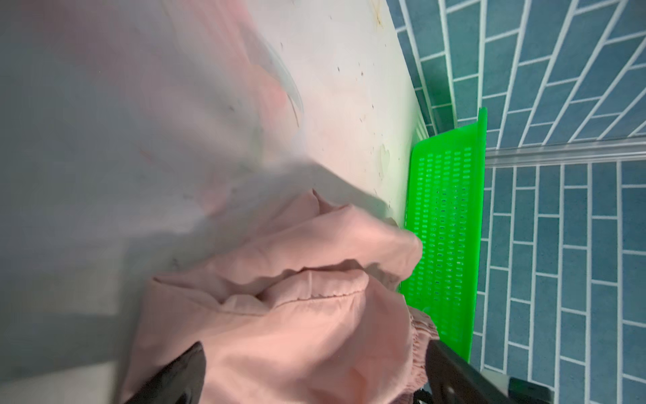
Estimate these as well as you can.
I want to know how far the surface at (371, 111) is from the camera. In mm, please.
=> 234 mm
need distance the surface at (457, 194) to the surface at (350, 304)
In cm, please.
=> 26 cm
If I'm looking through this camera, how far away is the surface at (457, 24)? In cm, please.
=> 29 cm
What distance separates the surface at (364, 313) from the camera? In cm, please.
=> 16 cm
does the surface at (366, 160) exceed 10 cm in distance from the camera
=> yes
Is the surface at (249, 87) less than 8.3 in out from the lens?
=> yes
